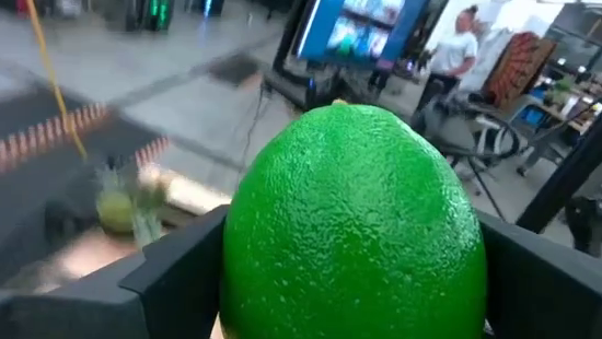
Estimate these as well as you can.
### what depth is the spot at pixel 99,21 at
393.2 centimetres.

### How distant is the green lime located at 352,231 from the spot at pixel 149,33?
477.0 centimetres.

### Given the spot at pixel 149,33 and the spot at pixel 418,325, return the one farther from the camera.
The spot at pixel 149,33.

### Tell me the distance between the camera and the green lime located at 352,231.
7.2 centimetres.

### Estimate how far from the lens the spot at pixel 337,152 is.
8.0 centimetres.

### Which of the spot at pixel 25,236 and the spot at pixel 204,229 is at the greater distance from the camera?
The spot at pixel 25,236.

